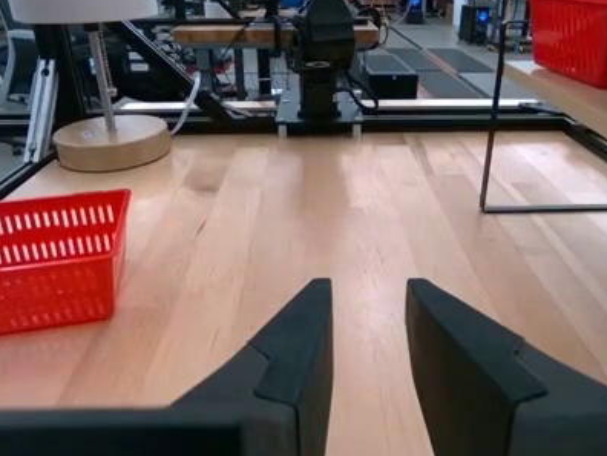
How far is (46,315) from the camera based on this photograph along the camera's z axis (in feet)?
1.160

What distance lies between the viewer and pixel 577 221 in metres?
0.488

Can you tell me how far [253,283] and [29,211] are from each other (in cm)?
19.1

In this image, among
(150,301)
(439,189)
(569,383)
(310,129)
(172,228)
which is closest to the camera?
(569,383)

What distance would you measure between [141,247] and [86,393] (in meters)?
0.173

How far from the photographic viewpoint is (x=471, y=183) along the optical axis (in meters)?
0.573

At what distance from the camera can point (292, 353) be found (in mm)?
71

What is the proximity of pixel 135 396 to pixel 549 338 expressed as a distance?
276 millimetres

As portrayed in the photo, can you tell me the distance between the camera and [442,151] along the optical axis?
67.3 centimetres

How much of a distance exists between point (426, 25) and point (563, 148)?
469.2cm

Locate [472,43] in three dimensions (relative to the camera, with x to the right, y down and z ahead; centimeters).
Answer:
(162.5, -176.2, 463.7)

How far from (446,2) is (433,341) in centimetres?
534.7

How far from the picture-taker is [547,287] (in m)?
0.390

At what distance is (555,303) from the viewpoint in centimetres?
37.2

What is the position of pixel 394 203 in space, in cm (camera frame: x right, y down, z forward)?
(9.9, -2.7, 53.1)

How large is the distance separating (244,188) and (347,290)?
0.228 m

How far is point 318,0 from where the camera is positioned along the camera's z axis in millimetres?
650

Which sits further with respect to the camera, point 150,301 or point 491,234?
point 491,234

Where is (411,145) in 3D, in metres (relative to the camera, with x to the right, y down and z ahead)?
(0.154, -0.117, 0.694)

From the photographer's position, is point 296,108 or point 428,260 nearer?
point 428,260

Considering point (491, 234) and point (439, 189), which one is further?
point (439, 189)

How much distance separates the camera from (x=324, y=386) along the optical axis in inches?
3.21

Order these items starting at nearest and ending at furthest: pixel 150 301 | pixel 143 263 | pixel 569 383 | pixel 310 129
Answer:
pixel 569 383, pixel 150 301, pixel 143 263, pixel 310 129
